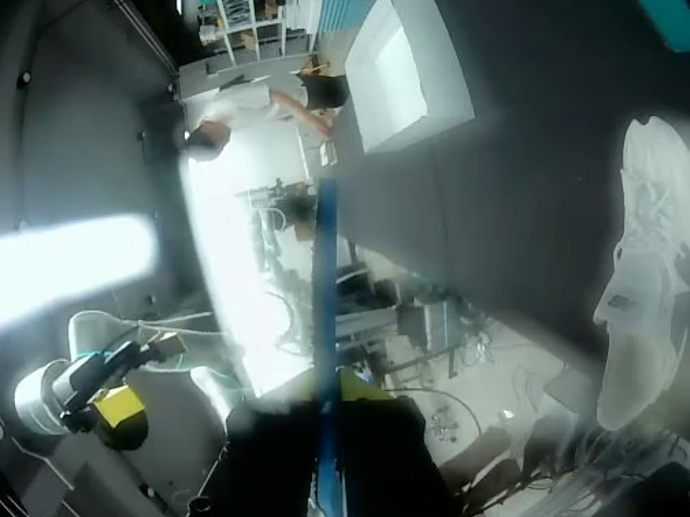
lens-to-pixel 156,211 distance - 3.86 metres
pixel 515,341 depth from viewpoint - 1.45 metres
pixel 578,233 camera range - 0.29 metres
